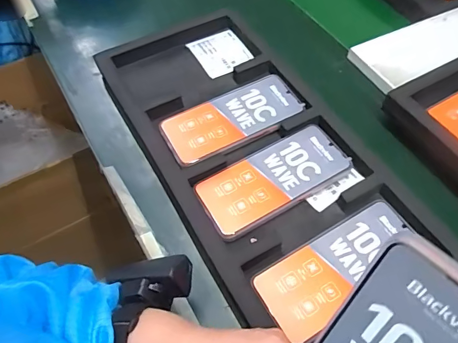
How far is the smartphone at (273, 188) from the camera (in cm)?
43.7
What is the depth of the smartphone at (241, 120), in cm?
48.5
